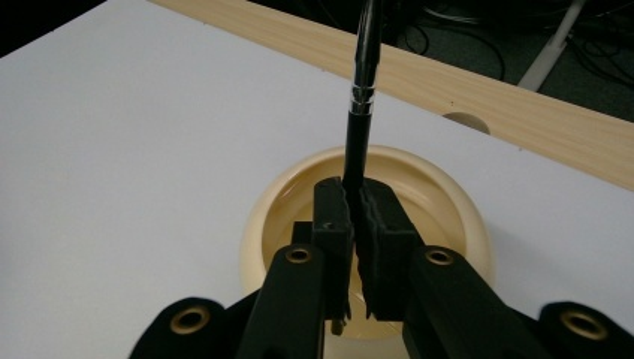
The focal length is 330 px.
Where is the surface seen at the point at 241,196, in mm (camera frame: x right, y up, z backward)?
(-59, -13, -259)

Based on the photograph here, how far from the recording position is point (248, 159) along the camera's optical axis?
0.920 ft

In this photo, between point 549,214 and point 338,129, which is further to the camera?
point 338,129

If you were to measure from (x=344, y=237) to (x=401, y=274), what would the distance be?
0.054ft

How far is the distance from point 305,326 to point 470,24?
1867mm

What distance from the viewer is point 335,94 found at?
1.026ft

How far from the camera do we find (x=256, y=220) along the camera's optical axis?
0.14 metres

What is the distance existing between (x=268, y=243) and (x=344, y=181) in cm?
4.4

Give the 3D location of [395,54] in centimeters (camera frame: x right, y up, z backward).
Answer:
(9.3, 14.7, -37.7)

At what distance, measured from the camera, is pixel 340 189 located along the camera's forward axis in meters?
0.10

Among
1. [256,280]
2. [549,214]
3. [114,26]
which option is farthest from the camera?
[114,26]

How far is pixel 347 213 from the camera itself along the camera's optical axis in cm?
8.7

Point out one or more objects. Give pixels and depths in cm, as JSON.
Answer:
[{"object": "black pen", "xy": [362, 105], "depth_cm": 8.9}]

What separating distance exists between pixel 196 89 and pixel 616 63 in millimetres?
1685

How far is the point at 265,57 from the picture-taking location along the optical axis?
0.36 metres

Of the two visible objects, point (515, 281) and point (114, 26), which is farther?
point (114, 26)

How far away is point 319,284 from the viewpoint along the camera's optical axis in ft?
0.21

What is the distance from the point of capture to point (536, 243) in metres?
0.21
